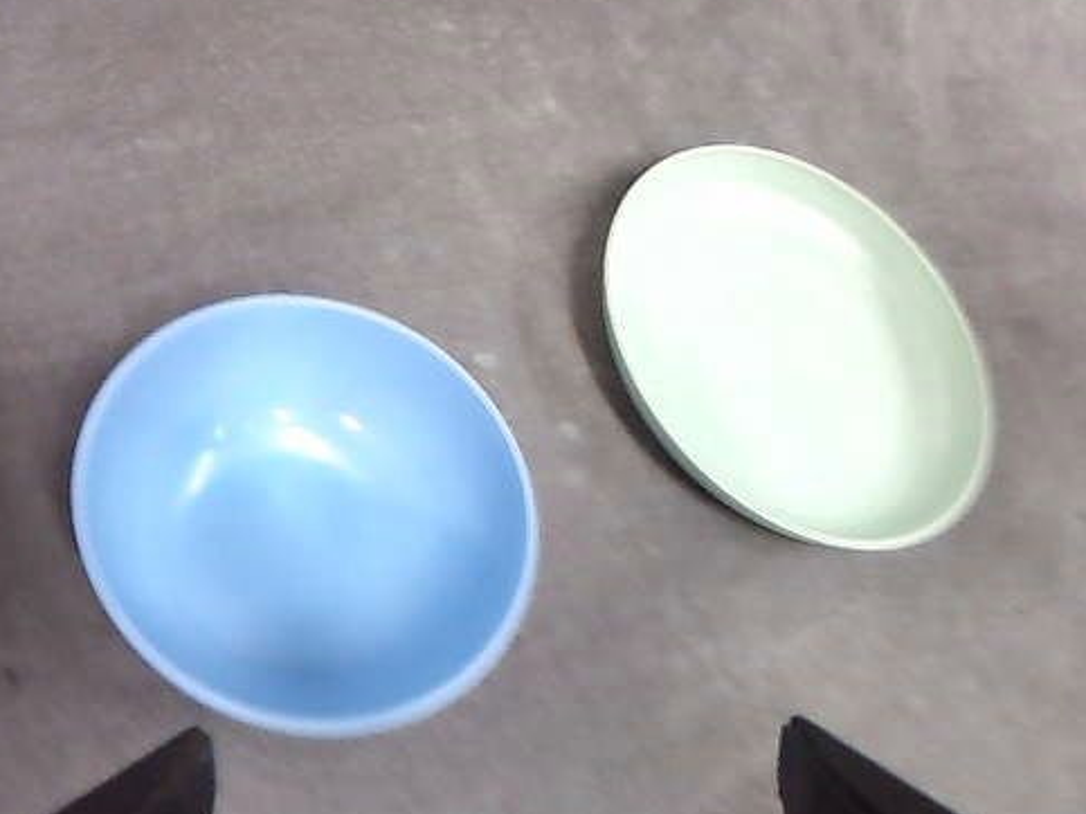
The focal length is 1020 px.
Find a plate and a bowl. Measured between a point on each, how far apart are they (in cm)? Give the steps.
Plate: pixel (801, 345), depth: about 47.7 cm
Bowl: pixel (302, 516), depth: about 34.4 cm
Gap across the image: about 22.2 cm
Depth gap = 47.7 - 34.4 = 13.3 cm
Distance = sqrt(gap across the image^2 + depth gap^2) = sqrt(22.2^2 + 13.3^2) = 25.9 cm
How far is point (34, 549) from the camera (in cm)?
31.8
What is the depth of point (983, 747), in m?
0.431
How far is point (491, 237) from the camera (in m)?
0.435
